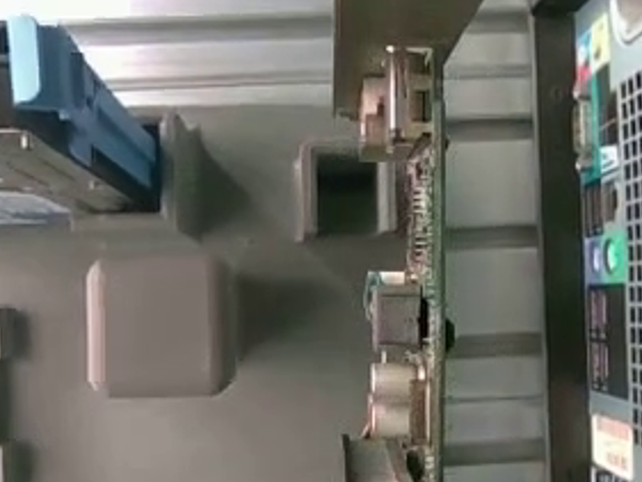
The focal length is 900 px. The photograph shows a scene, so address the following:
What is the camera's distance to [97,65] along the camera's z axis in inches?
13.19

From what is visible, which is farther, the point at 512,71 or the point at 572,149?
the point at 512,71

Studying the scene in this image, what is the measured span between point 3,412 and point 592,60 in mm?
236

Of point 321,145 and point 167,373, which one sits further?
point 321,145

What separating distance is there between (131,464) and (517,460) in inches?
5.53

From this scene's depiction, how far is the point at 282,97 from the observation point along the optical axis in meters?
0.335

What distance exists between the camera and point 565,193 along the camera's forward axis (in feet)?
1.033

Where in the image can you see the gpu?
[405,332]

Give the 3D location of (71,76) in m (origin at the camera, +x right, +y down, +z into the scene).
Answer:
(-0.048, -0.032, 0.180)

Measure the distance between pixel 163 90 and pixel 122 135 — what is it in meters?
0.095

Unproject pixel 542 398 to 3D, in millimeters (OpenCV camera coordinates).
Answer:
(82, 58, 325)

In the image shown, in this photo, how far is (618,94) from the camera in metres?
0.279

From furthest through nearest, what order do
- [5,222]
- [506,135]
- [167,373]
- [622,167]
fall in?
[506,135], [5,222], [622,167], [167,373]

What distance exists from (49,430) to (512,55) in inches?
8.52

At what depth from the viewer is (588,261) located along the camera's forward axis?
311 mm

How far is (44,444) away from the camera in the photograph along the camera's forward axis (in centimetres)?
31.7

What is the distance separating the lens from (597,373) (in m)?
0.301

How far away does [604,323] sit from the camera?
29.5cm
